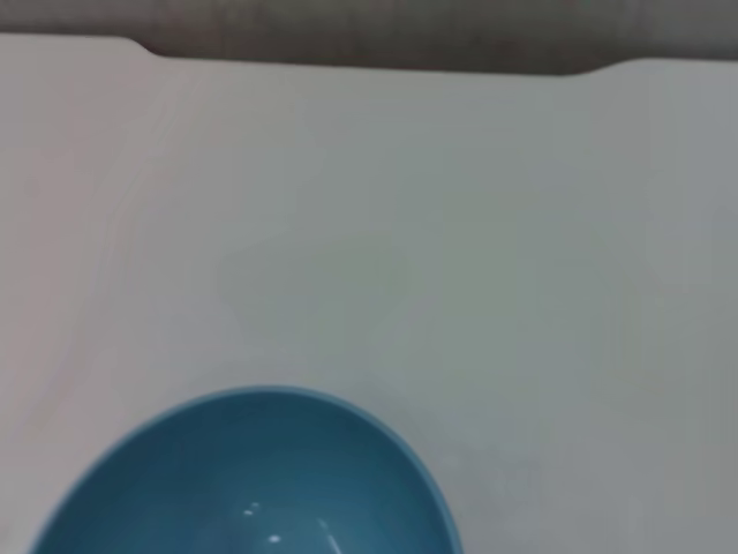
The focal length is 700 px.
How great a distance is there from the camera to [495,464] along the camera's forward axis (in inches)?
12.08

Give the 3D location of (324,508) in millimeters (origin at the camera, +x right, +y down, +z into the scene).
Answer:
(-21, 94, 287)

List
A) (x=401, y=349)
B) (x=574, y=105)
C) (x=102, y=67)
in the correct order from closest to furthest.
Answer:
(x=401, y=349)
(x=574, y=105)
(x=102, y=67)

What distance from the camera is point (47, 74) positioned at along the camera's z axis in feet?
1.807

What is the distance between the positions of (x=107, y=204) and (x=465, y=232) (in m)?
0.230

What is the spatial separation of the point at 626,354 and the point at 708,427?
47 millimetres

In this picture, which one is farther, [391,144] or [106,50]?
[106,50]

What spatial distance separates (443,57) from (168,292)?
0.274m

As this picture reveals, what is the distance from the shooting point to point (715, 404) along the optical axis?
312 millimetres

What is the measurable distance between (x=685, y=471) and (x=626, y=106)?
0.243 meters

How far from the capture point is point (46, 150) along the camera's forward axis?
1.615 feet

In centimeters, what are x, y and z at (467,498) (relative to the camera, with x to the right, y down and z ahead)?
(3.9, 9.3, 29.9)

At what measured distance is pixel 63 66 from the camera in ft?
1.819

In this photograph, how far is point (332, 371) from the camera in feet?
1.145

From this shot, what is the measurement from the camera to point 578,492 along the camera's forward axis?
294mm

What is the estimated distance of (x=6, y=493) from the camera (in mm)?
329

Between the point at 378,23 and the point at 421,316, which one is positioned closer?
the point at 421,316

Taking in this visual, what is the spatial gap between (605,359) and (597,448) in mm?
47

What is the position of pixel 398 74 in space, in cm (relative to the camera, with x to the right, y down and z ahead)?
(1.5, -14.5, 49.7)

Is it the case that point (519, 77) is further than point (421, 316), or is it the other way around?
point (519, 77)

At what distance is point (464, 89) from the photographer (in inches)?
18.76

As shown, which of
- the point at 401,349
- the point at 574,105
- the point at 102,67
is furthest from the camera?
the point at 102,67

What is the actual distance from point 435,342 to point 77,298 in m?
0.208
